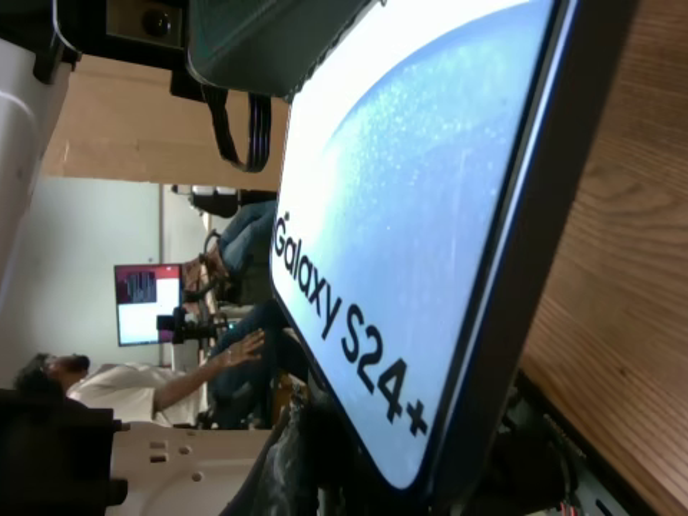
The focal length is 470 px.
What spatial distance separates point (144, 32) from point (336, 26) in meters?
0.052

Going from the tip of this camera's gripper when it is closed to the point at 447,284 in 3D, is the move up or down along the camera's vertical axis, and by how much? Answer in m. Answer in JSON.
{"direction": "up", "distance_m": 0.031}

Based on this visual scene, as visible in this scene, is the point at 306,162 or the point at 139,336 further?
the point at 139,336

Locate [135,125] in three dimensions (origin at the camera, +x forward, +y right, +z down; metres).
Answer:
(0.723, -0.327, -0.208)

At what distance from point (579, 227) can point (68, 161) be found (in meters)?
0.706

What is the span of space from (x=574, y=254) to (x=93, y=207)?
378.5cm

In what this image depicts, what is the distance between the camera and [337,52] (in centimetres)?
8.2

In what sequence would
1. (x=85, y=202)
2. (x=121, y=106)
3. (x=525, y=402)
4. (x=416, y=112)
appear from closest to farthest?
1. (x=416, y=112)
2. (x=525, y=402)
3. (x=121, y=106)
4. (x=85, y=202)

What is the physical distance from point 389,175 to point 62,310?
3988 mm

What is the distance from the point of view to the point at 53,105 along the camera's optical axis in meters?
0.164

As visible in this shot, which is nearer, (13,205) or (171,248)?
(13,205)

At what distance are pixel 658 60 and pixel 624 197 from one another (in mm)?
98

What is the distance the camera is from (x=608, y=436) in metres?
0.370

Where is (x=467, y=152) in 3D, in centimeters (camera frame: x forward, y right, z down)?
(5.0, 1.3, -1.1)

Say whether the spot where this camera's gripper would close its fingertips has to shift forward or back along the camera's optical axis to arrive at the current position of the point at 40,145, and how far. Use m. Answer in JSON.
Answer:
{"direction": "forward", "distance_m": 0.072}

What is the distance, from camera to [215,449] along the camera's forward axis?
0.876ft

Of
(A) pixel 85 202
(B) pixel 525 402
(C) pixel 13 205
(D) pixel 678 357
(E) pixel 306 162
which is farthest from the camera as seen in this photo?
(A) pixel 85 202

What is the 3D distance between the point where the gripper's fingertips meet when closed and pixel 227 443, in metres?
0.206

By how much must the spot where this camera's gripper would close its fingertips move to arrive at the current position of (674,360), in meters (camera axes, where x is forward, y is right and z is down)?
(0.228, 0.231, 0.037)

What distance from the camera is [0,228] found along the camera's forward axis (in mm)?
165

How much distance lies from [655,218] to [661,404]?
133mm

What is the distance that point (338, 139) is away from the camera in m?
0.080

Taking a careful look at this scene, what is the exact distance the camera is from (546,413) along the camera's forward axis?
42.8cm

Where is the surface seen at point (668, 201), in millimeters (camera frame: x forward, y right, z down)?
(325, 228, -40)

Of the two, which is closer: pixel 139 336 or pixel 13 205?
pixel 13 205

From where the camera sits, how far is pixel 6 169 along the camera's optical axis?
15.6 centimetres

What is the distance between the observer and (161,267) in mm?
2877
